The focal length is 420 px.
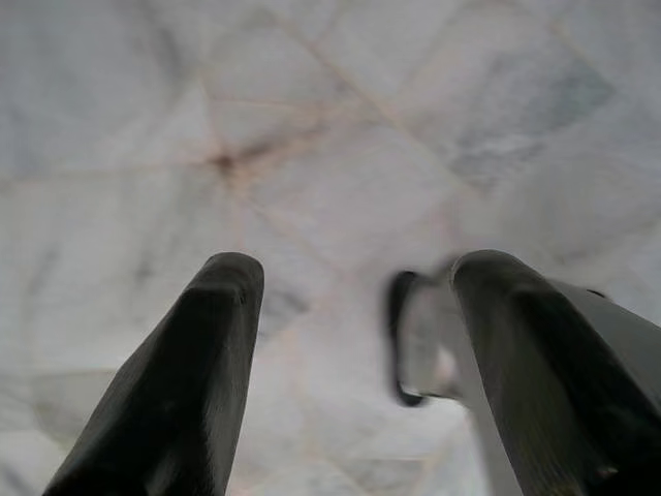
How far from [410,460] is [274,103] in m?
0.575

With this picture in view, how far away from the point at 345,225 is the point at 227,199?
183 mm

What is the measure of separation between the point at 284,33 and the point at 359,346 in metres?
0.481

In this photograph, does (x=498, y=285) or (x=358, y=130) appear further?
(x=358, y=130)

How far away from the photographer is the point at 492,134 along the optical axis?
60.5 cm

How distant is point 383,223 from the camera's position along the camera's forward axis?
2.030ft

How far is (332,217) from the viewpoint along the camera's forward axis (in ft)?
2.045

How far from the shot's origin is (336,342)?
617 mm

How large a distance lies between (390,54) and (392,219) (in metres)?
0.245

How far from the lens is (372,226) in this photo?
0.620 metres

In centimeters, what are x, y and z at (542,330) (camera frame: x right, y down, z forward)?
(3.4, 1.2, 6.6)

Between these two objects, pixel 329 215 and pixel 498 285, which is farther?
pixel 329 215

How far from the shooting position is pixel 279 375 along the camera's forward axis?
0.627 metres

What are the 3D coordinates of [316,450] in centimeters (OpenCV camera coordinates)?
(-2.4, 29.8, 63.7)

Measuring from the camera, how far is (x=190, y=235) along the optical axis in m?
0.630

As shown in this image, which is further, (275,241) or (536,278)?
(275,241)

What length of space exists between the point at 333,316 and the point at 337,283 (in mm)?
49

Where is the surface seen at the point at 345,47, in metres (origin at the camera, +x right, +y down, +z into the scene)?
(0.019, -0.310, 0.612)

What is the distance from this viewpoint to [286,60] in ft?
2.029

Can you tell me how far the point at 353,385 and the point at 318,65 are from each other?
0.481 meters

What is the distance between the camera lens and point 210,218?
0.633m
